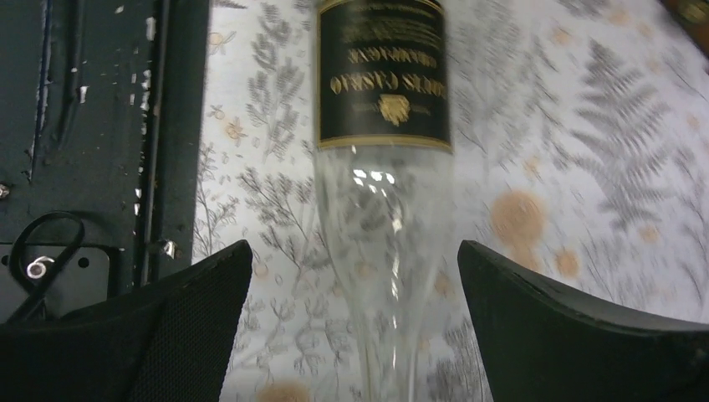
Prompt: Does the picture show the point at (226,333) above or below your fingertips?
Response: below

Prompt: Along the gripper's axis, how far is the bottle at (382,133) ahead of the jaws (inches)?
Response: approximately 2.4 in

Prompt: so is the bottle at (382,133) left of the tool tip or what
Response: no

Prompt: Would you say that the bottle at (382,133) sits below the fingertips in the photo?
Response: no

